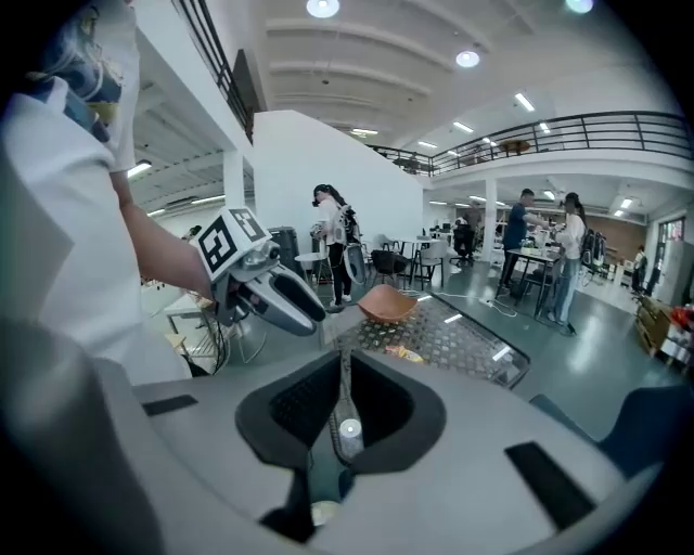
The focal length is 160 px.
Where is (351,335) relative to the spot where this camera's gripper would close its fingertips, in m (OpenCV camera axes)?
(0.027, 0.179, 0.474)

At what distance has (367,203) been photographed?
3.415 meters

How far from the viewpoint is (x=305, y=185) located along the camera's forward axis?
3.030 meters

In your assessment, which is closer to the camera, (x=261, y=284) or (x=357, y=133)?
(x=261, y=284)

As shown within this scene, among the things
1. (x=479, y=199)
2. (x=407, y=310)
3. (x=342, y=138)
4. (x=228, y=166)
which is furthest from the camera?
(x=479, y=199)

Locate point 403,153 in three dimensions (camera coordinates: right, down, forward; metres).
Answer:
(1.941, -4.036, 4.612)

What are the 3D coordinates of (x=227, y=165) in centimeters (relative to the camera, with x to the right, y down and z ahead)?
(-191.3, -173.0, 198.5)

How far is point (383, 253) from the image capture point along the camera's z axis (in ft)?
6.712

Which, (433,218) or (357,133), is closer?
(357,133)

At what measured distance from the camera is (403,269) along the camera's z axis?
7.038ft

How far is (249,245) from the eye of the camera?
0.556 ft

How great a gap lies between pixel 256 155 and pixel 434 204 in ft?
17.038

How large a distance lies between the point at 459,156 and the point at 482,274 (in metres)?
3.920

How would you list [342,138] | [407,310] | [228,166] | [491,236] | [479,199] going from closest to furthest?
1. [407,310]
2. [228,166]
3. [342,138]
4. [491,236]
5. [479,199]

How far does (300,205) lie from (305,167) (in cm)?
80.9

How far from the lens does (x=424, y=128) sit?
135.90 inches

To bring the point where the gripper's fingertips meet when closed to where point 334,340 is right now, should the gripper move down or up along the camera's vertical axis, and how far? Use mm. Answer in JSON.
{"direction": "down", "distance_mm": 194}

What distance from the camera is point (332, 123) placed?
3.364 m

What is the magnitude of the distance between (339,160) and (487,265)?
14.275ft

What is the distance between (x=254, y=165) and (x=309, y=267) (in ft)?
7.989

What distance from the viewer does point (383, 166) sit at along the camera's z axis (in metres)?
3.348

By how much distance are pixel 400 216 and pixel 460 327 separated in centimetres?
362.3

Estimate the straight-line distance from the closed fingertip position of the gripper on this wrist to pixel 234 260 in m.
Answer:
0.140

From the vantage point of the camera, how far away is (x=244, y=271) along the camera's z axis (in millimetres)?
175

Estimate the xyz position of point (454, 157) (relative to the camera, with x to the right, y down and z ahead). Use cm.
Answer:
(356.5, -378.9, 410.3)

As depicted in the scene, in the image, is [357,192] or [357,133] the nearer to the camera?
[357,192]

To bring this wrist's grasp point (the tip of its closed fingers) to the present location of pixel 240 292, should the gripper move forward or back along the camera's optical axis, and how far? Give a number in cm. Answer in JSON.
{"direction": "forward", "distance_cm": 7.1}
